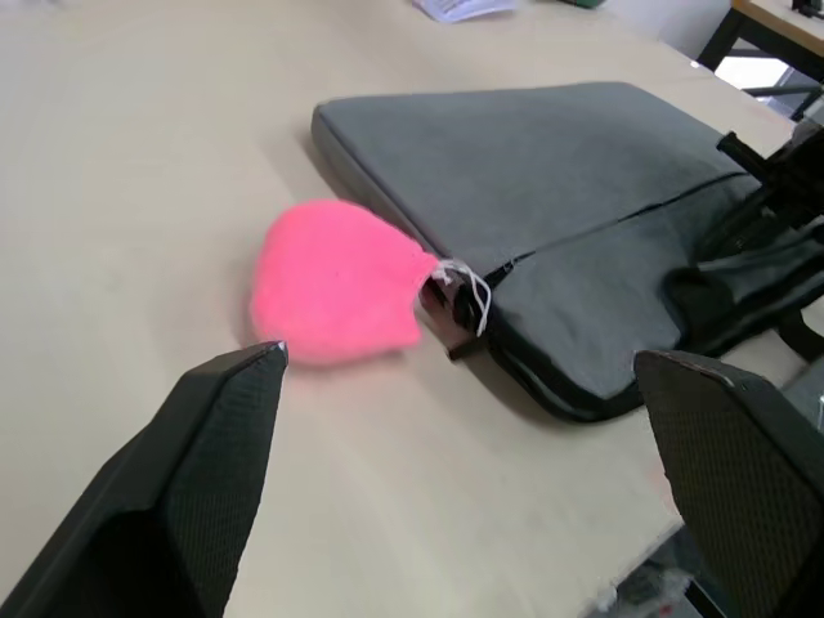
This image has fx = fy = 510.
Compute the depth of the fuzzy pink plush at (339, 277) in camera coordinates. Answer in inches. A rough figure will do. 9
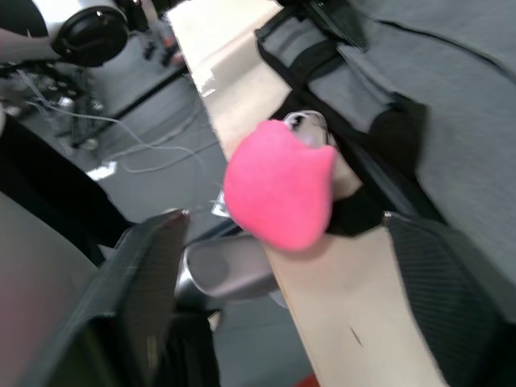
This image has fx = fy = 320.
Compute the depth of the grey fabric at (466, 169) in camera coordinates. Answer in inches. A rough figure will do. 7
